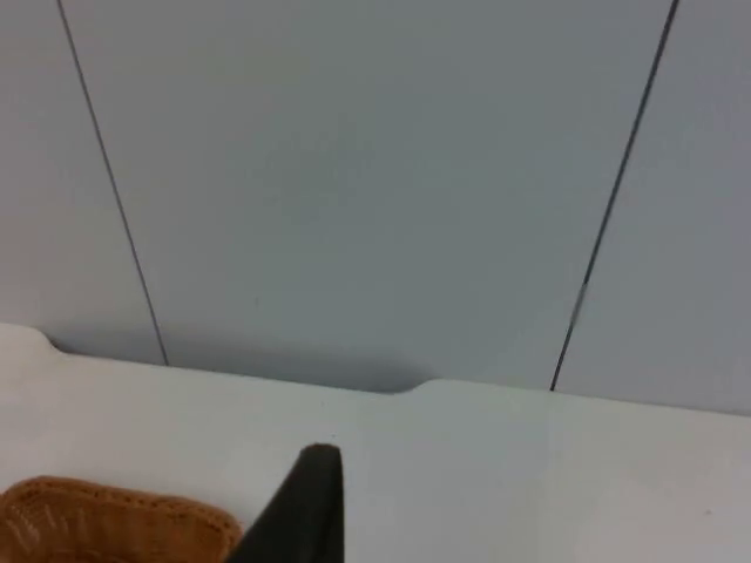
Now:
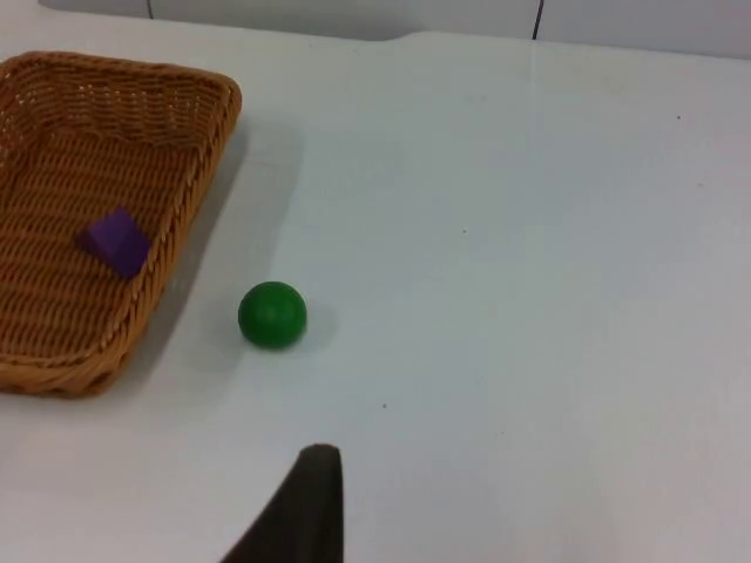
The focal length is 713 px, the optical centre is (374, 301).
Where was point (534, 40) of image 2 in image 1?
[553, 391]
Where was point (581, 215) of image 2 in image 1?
out of view
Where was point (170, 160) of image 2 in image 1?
out of view
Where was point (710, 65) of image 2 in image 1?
[739, 429]
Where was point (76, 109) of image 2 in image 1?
[76, 530]
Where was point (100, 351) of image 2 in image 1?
out of view
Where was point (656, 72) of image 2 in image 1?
[682, 441]
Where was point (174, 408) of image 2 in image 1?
out of view
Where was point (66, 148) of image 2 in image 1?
out of view
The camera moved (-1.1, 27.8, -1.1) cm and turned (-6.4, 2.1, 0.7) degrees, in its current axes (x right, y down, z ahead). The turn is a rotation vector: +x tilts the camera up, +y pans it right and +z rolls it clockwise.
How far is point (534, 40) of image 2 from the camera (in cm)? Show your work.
Same point in image 1: (553, 391)
Lens distortion: small
With the camera's turn undone = (553, 391) rotated by (6.4, -2.1, -0.7) degrees = (525, 308)
Disparity in y = 308 - 40 = 268 px
Pixels from centre = 308 - 301 = 7 px
Depth = (focal length * move down - pixels from centre * move ahead) / disparity = (713 * 27.8 - 7 * (-1.1)) / 268 = (19821.4 - (-7.7)) / 268 = 19829.1 / 268 = 74.0 cm
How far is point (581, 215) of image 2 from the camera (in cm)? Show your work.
Same point in image 1: out of view, so can't triangulate
Estimated depth ~ 56.6 cm
